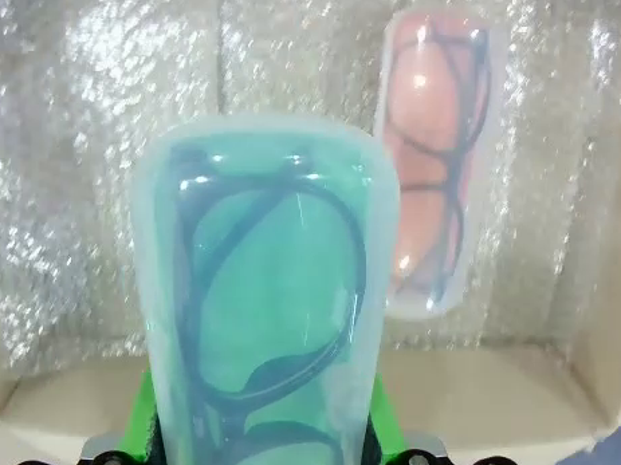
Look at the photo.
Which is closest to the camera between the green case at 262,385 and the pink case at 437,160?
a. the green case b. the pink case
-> a.
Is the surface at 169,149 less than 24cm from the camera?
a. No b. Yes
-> b.
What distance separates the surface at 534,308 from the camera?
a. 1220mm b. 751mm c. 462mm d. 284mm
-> d.
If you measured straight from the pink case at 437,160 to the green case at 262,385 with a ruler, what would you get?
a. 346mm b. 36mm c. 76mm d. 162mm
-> d.
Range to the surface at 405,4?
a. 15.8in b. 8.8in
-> b.
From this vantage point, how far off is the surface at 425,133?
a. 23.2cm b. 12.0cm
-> a.
